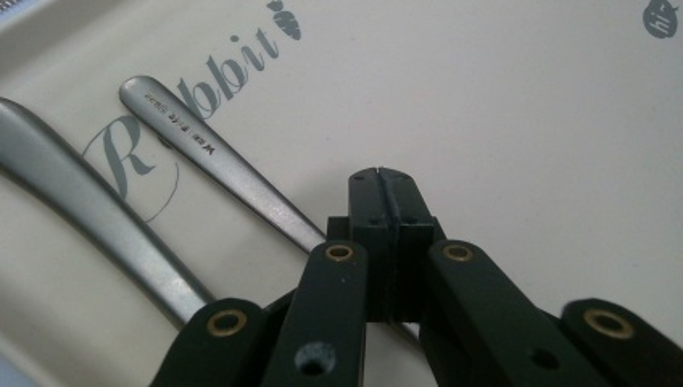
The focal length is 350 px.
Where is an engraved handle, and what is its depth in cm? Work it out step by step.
Pixel: (210, 158)
Opposite edges: (212, 175), (233, 150)
Span in the image = √((233 − 212)² + (175 − 150)²) = 33 px
Physical span ≈ 1.0 cm
Distance from the camera = focal length × physical span / span in the image = 350 × 1.0 / 33 = 10.6 cm
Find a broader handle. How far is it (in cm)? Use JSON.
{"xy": [89, 210], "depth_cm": 9.4}
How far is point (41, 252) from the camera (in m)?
0.092
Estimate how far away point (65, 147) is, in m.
0.099
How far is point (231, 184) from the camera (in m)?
0.110
